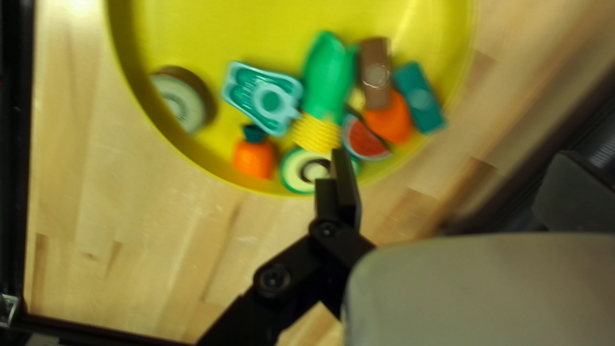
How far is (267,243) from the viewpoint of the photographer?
1.204ft

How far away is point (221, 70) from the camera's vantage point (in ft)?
0.861

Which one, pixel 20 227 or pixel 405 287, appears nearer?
pixel 405 287

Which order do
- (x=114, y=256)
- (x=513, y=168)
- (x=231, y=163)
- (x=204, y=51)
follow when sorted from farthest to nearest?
(x=114, y=256)
(x=513, y=168)
(x=231, y=163)
(x=204, y=51)

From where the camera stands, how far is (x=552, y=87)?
29.1cm

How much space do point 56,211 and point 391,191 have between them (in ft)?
1.074

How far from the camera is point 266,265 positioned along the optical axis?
96 millimetres

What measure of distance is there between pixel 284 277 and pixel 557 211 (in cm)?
11.6

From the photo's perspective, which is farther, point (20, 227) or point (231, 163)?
point (20, 227)

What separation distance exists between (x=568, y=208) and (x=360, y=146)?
0.537 feet

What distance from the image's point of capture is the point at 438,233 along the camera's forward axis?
0.375 m

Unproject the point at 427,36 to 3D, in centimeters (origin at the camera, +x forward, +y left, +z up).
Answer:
(25.9, -9.4, 10.3)

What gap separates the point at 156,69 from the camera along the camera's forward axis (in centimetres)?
25.7

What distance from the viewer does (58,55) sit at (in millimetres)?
253

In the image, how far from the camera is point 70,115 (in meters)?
0.278

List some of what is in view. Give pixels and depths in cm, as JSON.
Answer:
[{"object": "watermelon wedge", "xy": [364, 139], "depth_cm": 27.7}, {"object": "toy carrot", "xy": [254, 159], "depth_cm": 26.8}, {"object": "yellow plate", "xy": [212, 32], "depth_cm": 24.8}, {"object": "teal block", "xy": [420, 99], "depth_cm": 25.6}, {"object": "toy corn", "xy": [327, 77], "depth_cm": 24.0}, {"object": "brown block", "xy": [375, 73], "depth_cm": 24.3}]

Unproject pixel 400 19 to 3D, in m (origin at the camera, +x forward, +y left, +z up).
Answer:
(0.252, -0.071, 0.113)

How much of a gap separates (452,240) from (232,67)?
0.689ft
